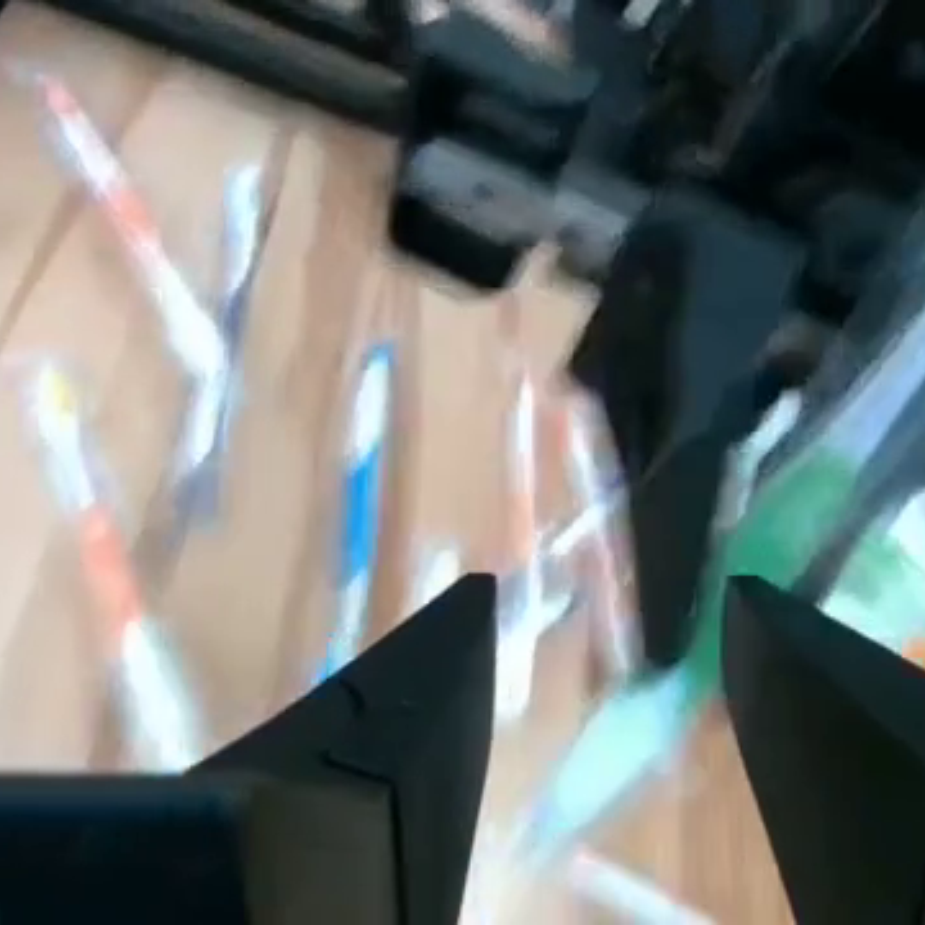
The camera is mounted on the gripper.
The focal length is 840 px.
the toothbrush @ (x=373, y=384) left/right of gripper	Left.
fingertip advance needed to reach the toothbrush @ (x=373, y=384)	279 mm.
